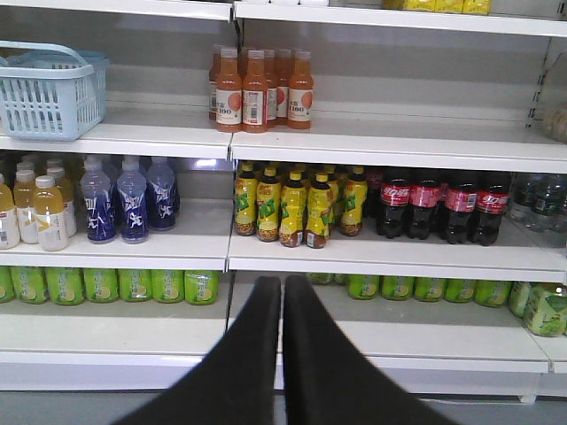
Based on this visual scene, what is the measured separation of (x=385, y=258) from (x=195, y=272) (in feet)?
1.771

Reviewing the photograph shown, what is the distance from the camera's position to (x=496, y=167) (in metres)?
1.033

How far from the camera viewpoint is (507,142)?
1.155 m

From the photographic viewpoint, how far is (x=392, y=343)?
4.034 feet

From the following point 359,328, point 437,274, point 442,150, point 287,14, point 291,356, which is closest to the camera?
point 291,356

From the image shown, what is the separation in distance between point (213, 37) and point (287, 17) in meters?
0.413

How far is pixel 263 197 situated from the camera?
115.1cm

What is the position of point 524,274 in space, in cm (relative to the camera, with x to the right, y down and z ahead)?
(63.1, 20.0, 115.3)

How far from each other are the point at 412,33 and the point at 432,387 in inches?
39.20

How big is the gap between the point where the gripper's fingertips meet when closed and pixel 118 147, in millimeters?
948

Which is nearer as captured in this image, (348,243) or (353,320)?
(348,243)

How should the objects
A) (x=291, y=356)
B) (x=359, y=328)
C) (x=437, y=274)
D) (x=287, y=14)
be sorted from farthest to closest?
(x=359, y=328) > (x=437, y=274) > (x=287, y=14) > (x=291, y=356)

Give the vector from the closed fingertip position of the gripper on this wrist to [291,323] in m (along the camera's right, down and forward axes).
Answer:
(0.002, -0.003, -0.027)

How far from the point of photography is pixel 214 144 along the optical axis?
1002mm

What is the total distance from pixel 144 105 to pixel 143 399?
824 mm

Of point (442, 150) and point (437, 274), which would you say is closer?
point (442, 150)

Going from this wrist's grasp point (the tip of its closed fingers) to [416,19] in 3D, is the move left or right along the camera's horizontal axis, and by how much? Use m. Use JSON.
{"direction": "right", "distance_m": 0.273}

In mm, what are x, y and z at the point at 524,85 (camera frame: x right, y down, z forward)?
(717, -335, 1311)

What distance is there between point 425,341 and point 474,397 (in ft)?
0.730

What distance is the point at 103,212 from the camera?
1.124m

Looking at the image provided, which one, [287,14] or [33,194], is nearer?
[287,14]

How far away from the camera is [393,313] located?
4.414 ft

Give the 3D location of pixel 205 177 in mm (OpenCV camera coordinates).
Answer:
(-243, -67, 1411)

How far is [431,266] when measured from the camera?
1141 millimetres

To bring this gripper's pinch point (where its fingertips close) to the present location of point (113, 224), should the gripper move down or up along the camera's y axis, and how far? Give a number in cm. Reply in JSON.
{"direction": "down", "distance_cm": 3.9}

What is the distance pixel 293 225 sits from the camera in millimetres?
1152

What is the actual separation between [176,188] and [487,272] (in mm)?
879
